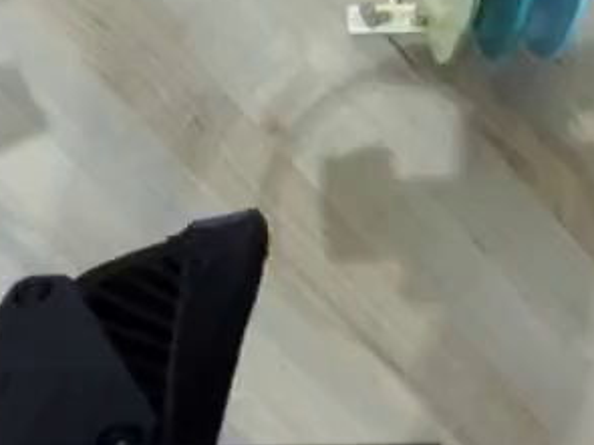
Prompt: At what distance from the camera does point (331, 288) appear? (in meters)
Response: Its depth is about 0.447 m.

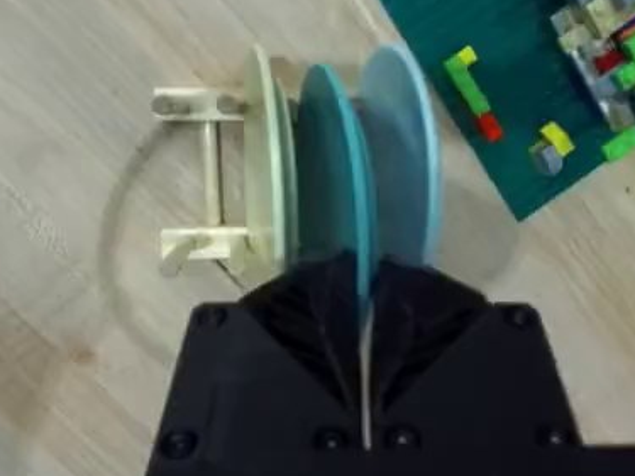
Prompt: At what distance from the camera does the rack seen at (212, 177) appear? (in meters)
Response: Its depth is about 0.309 m.

